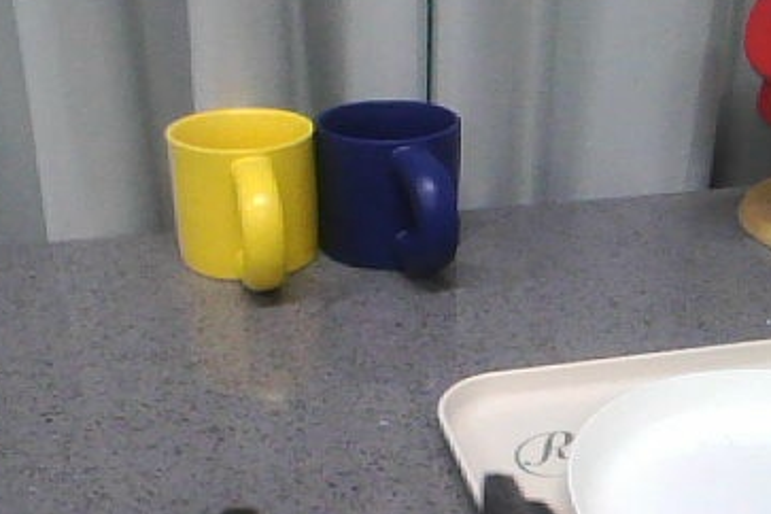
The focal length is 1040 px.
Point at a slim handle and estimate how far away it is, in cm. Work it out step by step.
Location: (425, 247)
Edge pixels: (423, 148), (428, 275)
Apparent size = √((428 - 423)² + (275 - 148)²) = 127 px
Real size ≈ 7.3 cm
Depth = focal length × real size / apparent size = 1040 × 7.3 / 127 = 59.8 cm
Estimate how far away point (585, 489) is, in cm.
41.2
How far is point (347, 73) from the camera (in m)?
0.68
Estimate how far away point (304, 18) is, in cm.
67.7
